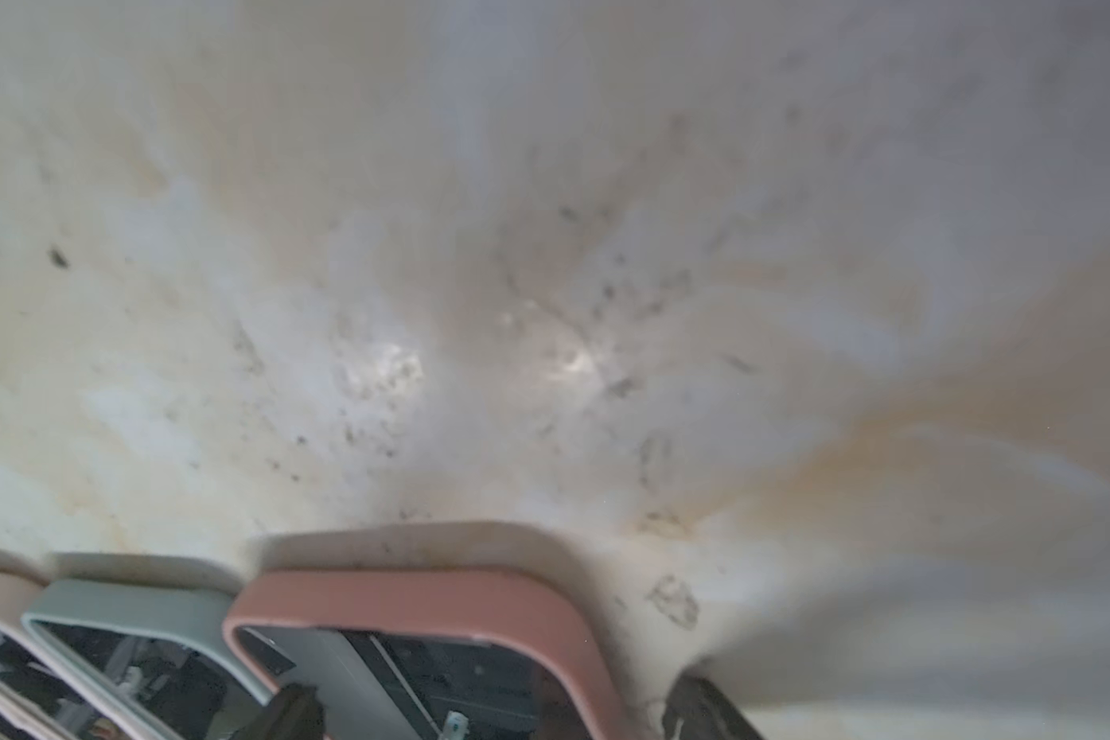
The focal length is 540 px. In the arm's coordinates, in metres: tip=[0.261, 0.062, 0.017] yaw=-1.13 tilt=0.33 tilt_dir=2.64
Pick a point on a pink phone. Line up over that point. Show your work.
Pink phone: at (406, 597)
Where the gripper would land: (502, 688)
Gap right in the picture ≈ -0.018 m
Gap up in the picture ≈ 0.016 m
Picture right, in the arm's axes = (cos(yaw), sin(yaw)) = (cos(-1.13), sin(-1.13)) = (0.427, -0.904)
Picture up, in the arm's axes = (-sin(yaw), cos(yaw)) = (0.904, 0.427)
Move = gap right × picture right + gap up × picture up = -0.018 × (0.427, -0.904) + 0.016 × (0.904, 0.427) = (0.007, 0.023) m
New position = tip + move = (0.261, 0.062) + (0.007, 0.023) = (0.268, 0.085) m
Distance to move = √(0.007² + 0.023²) = 0.024 m
Already lined up (within 0.02 m)? 0.024 ≥ 0.02, so no
